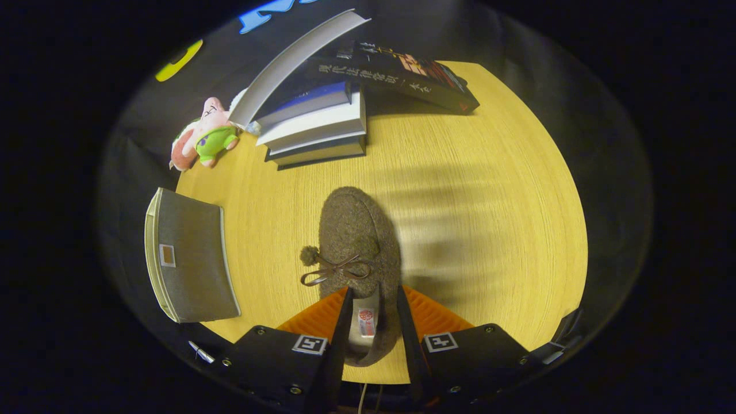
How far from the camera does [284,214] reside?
0.278 metres

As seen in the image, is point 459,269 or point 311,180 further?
point 311,180

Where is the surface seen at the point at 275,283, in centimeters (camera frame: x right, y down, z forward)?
(-15.9, 12.7, 25.6)

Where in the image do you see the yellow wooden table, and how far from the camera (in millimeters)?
(489, 201), 202 millimeters

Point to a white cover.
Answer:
(292, 58)

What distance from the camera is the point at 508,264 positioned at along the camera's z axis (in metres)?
0.179

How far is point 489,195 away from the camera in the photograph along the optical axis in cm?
20.4

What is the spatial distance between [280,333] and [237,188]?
0.377 metres

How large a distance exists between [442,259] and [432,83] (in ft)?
0.851

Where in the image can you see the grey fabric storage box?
[192, 259]

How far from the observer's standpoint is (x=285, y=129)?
0.227m

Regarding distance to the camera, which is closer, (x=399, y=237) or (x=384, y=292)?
(x=384, y=292)

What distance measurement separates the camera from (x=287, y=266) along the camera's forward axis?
257 mm

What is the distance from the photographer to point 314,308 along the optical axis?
0.111 m

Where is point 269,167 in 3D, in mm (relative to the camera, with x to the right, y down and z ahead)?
(-201, -104, 312)

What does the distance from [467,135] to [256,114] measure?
30.7 cm

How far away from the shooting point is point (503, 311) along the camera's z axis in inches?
6.48

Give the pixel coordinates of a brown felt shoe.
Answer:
(357, 230)

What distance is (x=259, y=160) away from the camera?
325mm

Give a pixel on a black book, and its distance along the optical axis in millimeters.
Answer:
(397,77), 177 millimeters

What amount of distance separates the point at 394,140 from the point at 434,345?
0.888 feet
